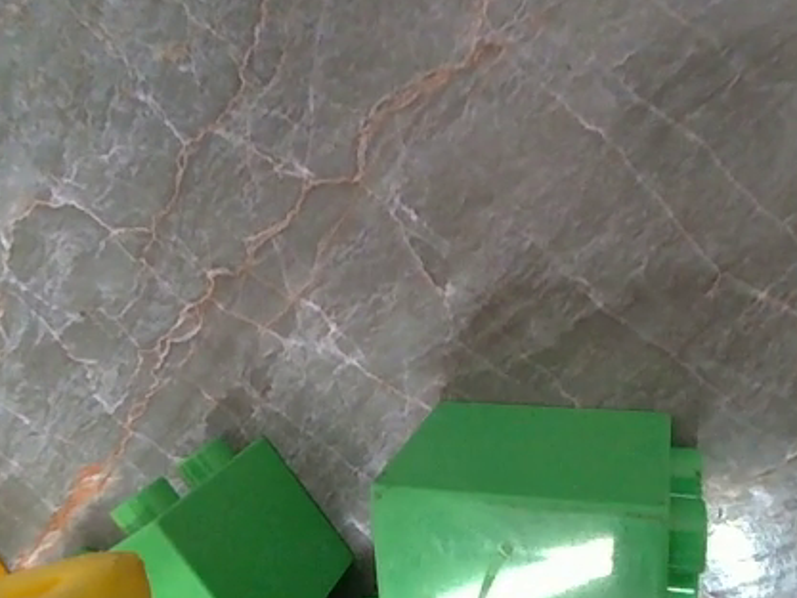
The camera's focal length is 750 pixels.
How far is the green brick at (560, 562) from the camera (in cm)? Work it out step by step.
Physical size ≈ 4.3 cm
Edge pixels: (378, 553), (702, 569)
Size in pixels = √((702 - 378)² + (569 - 553)²) = 324 px
Depth = focal length · physical size / size in pixels = 750 · 4.3 / 324 = 10.0 cm
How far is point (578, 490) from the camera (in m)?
0.10
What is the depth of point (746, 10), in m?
0.10
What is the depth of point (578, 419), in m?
0.12
